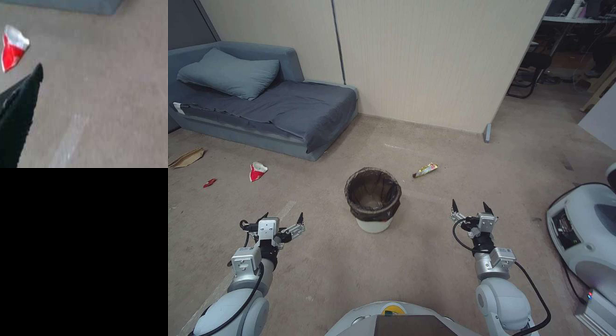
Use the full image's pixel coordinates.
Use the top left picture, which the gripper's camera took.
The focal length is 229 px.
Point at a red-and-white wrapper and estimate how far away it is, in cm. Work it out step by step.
Location: (12, 47)
Edges: (3, 48), (26, 50)
Size in the image = √((26 − 3)² + (50 − 48)²) = 23 px
Actual size ≈ 8.9 cm
Distance = focal length × actual size ÷ size in the image = 229 × 8.9 ÷ 23 = 88.6 cm
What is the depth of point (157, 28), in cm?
75.7
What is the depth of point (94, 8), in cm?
88.7
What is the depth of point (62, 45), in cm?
81.7
